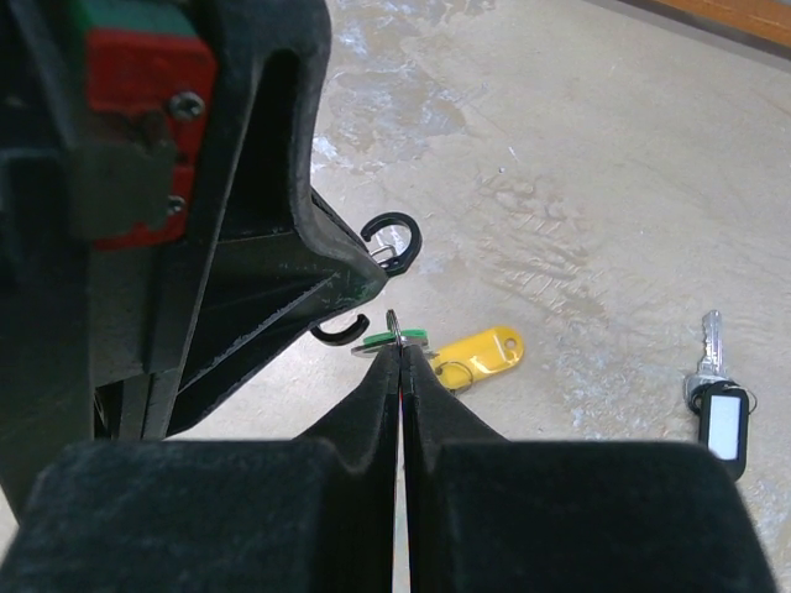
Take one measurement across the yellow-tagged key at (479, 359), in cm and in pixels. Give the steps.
True span ≈ 2.2 cm
Endpoints: (469, 336), (487, 376)
Apparent span = √((487 - 469)² + (376 - 336)²) = 44 px
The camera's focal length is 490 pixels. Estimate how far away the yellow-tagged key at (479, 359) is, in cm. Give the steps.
Distance = focal length × true span / apparent span = 490 × 2.2 / 44 = 24.5 cm
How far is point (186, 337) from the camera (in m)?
0.063
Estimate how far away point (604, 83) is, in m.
0.276
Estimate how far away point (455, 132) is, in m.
0.276
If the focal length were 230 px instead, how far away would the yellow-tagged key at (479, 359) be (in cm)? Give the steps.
Distance = focal length × true span / apparent span = 230 × 2.2 / 44 = 11.5 cm
